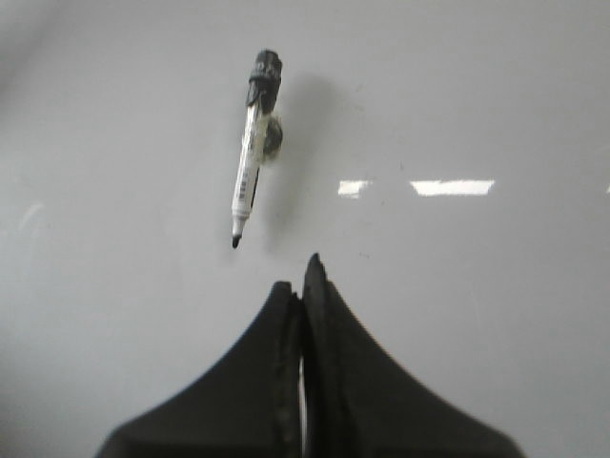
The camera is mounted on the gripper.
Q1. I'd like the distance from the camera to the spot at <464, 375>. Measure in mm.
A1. 342 millimeters

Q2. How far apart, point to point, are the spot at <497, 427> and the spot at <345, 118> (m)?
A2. 0.250 meters

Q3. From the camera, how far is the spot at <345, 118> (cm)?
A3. 35.1 centimeters

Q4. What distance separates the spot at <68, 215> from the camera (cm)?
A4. 35.1 centimeters

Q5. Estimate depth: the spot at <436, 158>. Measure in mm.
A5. 348 millimeters

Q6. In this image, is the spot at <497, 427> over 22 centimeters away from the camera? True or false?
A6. True

